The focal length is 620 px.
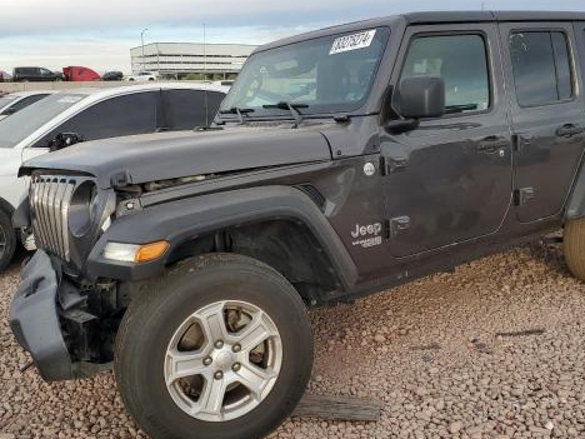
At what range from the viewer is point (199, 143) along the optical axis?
2875 millimetres

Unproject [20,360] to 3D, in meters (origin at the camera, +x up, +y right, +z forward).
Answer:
(-0.86, -1.65, 3.80)

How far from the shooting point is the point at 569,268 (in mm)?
4625

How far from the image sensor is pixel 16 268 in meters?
5.70

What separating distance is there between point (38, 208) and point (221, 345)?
1.30 m

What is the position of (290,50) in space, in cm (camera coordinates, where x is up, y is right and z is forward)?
(110, -1, 401)

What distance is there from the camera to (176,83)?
671 cm

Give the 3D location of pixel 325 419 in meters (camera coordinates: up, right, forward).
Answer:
(-0.98, 0.16, 3.06)

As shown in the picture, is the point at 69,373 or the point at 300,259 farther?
the point at 300,259

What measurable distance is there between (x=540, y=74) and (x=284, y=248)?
2.23 metres

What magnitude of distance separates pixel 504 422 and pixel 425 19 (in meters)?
2.19

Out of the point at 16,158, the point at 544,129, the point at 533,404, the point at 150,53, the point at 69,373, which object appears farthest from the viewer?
the point at 150,53

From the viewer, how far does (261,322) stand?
2771mm

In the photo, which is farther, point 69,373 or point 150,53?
point 150,53

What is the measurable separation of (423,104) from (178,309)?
5.14 feet

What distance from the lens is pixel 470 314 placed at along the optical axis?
4.27 metres

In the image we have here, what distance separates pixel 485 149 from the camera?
3.63 m

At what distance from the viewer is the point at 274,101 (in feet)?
12.5

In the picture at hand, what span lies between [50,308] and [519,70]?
3.10 metres

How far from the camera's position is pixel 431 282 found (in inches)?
193

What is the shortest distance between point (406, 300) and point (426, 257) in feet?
3.63

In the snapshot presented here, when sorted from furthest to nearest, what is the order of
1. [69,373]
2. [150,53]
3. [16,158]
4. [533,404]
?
[150,53]
[16,158]
[533,404]
[69,373]

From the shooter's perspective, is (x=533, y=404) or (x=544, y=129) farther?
(x=544, y=129)
